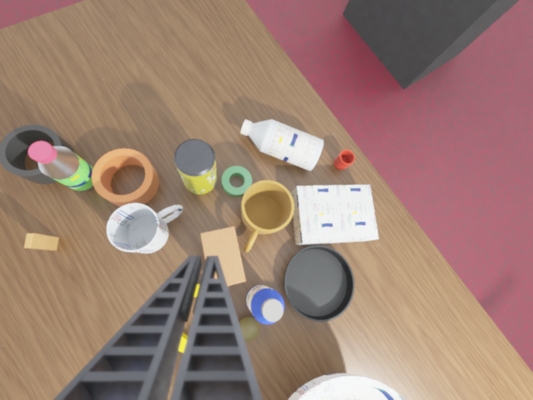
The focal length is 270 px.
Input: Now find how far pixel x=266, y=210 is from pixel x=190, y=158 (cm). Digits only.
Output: 19.3
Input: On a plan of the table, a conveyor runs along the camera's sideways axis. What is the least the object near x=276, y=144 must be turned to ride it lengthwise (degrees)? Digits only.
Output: 19
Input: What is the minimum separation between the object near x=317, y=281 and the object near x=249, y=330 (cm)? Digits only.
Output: 6.8
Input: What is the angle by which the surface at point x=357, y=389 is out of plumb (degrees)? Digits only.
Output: 33
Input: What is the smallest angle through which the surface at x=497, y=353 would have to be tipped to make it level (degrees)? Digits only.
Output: 0
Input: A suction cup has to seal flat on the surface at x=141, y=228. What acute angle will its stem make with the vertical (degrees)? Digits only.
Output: 0
